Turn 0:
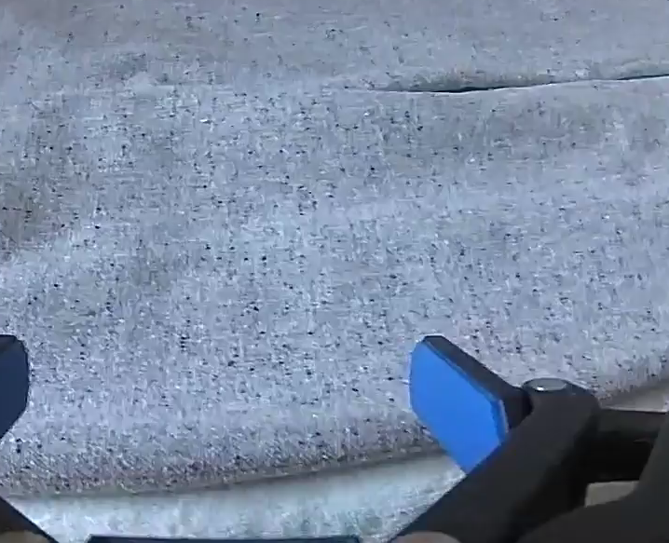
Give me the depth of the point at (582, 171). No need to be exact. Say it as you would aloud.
eleven inches
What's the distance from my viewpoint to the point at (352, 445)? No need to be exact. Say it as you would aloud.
eight inches
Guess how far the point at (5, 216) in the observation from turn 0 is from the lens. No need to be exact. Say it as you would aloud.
nine inches
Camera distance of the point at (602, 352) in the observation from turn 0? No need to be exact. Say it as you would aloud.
eight inches
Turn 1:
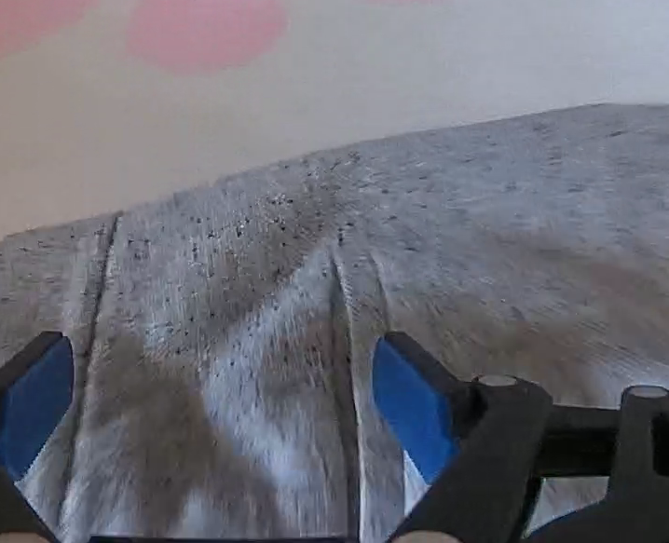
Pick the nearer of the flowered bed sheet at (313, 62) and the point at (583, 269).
the point at (583, 269)
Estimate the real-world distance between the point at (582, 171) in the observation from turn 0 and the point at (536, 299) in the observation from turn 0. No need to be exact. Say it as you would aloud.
three inches
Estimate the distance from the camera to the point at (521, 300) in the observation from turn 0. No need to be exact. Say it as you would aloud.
nine inches
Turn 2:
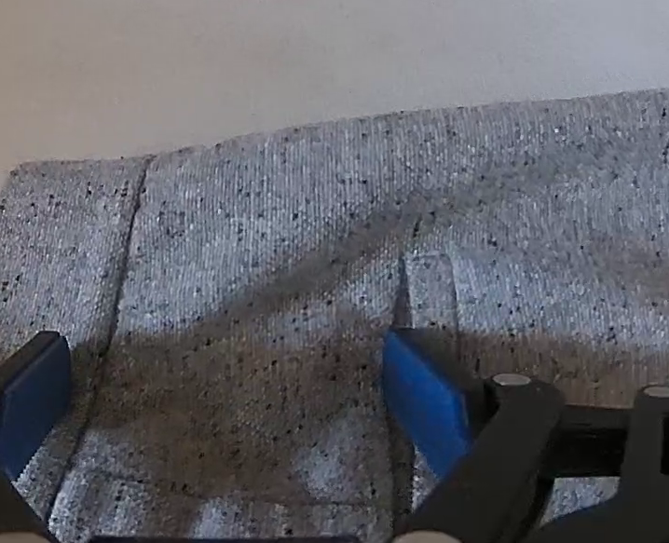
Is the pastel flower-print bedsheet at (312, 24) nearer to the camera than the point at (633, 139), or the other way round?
the point at (633, 139)
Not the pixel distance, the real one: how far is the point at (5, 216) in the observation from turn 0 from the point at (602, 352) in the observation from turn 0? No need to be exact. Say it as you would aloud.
eight inches
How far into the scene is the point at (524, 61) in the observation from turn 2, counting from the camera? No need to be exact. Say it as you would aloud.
seven inches
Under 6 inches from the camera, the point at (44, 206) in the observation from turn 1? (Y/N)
N
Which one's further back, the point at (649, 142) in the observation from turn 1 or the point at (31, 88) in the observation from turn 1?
the point at (31, 88) in the observation from turn 1
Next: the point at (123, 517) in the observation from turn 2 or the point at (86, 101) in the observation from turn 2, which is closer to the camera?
the point at (123, 517) in the observation from turn 2
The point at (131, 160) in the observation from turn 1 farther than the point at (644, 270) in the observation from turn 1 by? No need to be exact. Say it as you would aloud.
two inches
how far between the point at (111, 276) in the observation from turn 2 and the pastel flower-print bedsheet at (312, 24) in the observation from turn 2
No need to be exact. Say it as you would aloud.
three inches
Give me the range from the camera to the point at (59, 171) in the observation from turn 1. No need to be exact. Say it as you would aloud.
nine inches
